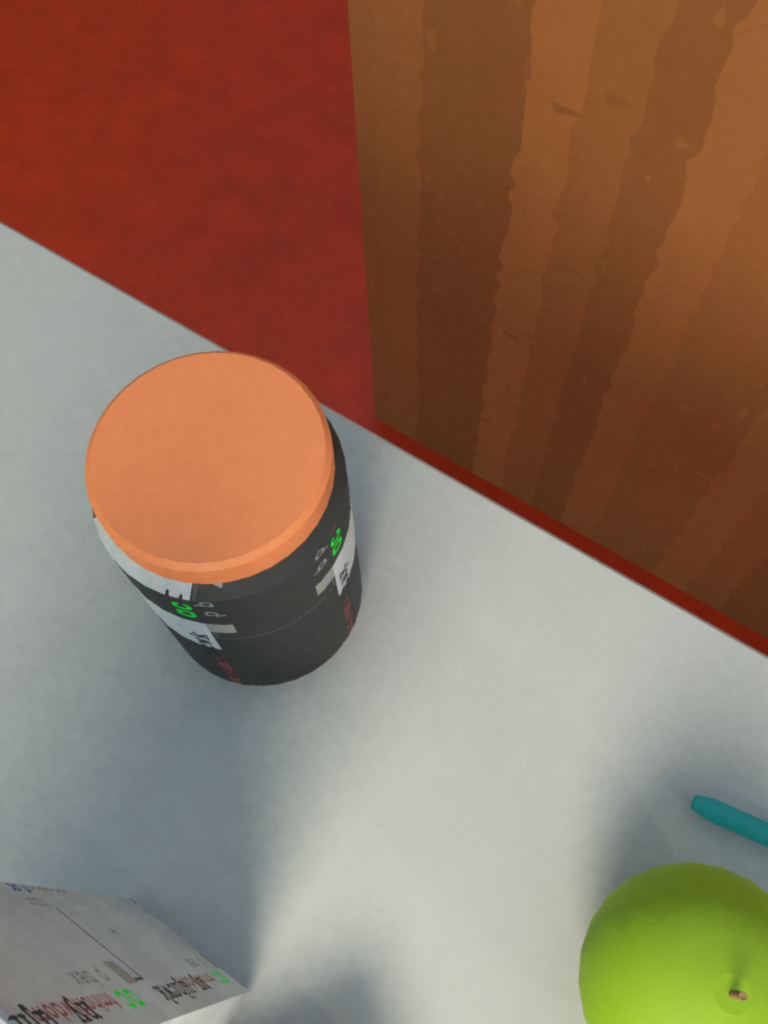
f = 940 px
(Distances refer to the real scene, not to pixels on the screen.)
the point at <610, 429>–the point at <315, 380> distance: 0.501 m
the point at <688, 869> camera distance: 0.328 m
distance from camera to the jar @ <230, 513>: 0.293 m
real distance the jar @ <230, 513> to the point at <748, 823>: 0.243 m
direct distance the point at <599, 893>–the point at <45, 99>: 1.641 m
